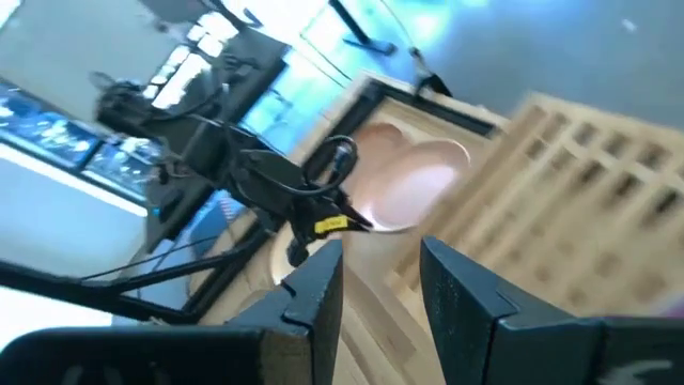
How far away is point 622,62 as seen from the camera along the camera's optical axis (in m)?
1.387

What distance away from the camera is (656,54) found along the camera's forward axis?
52.09 inches

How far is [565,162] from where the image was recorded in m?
0.306

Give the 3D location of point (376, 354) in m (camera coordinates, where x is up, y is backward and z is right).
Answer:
(-0.241, -0.516, 0.041)

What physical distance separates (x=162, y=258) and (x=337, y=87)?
2057mm

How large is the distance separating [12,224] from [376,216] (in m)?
3.681

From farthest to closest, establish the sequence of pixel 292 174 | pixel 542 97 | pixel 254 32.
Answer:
pixel 254 32 → pixel 292 174 → pixel 542 97

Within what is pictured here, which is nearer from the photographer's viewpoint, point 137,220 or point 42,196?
point 42,196

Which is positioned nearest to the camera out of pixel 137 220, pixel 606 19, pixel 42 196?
pixel 606 19

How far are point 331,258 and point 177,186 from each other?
1219mm

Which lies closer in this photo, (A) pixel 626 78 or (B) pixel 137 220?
(A) pixel 626 78

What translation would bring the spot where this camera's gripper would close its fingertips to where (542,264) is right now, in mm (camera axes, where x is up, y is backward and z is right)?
(-39, -169, 146)

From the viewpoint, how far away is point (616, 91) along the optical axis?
1347 millimetres

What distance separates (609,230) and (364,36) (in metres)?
2.798

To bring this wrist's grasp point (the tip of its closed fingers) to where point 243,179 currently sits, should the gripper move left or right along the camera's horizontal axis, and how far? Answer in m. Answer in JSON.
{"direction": "left", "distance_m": 0.130}

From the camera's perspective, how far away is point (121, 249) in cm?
348.3

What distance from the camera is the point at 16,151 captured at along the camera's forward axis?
2949 mm

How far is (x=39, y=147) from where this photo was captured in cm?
303.0

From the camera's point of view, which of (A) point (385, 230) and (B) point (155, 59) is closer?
(A) point (385, 230)

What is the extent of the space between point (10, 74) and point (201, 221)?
2.575 m

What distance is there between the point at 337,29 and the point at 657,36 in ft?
8.036

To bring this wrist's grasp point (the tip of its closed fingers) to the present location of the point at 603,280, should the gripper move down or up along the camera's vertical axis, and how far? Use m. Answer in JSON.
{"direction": "down", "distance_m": 0.045}

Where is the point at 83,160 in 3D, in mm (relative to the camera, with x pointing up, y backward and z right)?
(304, -3221, -2495)

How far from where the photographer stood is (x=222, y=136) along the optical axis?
17.14 inches

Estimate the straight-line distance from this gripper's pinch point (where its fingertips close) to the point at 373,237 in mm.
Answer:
525

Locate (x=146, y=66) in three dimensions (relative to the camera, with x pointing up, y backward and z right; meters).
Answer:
(1.021, -2.772, -1.634)

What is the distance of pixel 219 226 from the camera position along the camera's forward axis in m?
1.006
